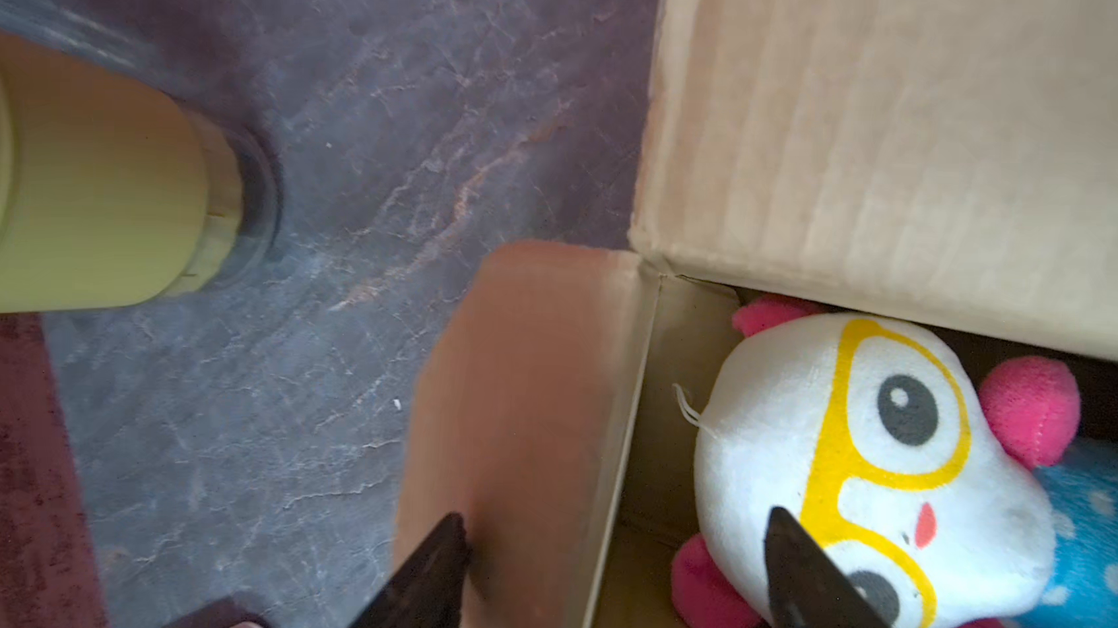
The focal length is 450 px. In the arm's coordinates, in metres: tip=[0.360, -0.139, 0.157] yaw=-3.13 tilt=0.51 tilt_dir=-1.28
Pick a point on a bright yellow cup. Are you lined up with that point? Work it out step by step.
Bright yellow cup: at (113, 173)
Where the gripper would land: (653, 390)
Gap right in the image ≈ -0.221 m
Gap up in the image ≈ 0.097 m
Image right, in the arm's axes = (cos(yaw), sin(yaw)) = (cos(-3.13), sin(-3.13)) = (-1.000, -0.012)
Image up, in the arm's axes = (-sin(yaw), cos(yaw)) = (0.012, -1.000)
Move = gap right * image right + gap up * image up = -0.221 * (-1.000, -0.012) + 0.097 * (0.012, -1.000) = (0.222, -0.094) m
Target = tip + move = (0.360, -0.139) + (0.222, -0.094) = (0.582, -0.233) m
Length of the move = sqrt(0.222^2 + (-0.094)^2) = 0.241 m
Lined up (within 0.02 m)? 0.241 >= 0.02, so no
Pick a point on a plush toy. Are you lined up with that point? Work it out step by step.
Plush toy: at (1010, 535)
Where the gripper would land: (653, 390)
Gap right in the image ≈ 0.117 m
Gap up in the image ≈ -0.023 m
Image right, in the arm's axes = (cos(yaw), sin(yaw)) = (cos(-3.13), sin(-3.13)) = (-1.000, -0.012)
Image up, in the arm's axes = (-sin(yaw), cos(yaw)) = (0.012, -1.000)
Move = gap right * image right + gap up * image up = 0.117 * (-1.000, -0.012) + (-0.023) * (0.012, -1.000) = (-0.117, 0.022) m
Target = tip + move = (0.360, -0.139) + (-0.117, 0.022) = (0.243, -0.117) m
Length of the move = sqrt((-0.117)^2 + 0.022^2) = 0.119 m
Lined up (within 0.02 m)? 0.119 >= 0.02, so no
